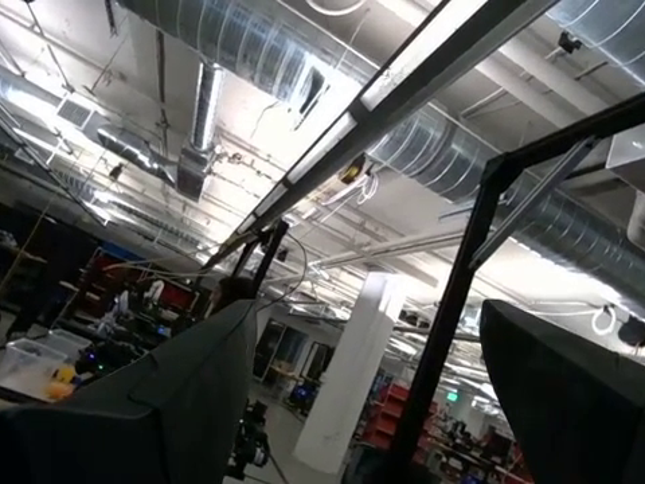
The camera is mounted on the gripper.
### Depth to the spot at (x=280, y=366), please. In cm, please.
Around 541.0 cm.

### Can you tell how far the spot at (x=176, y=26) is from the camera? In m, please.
Roughly 2.284 m.

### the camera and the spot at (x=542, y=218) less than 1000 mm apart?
No

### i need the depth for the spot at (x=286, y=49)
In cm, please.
221.1 cm.

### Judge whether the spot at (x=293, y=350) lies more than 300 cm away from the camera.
Yes

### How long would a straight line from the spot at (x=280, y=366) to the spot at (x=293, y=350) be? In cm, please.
It comes to 26.0 cm.

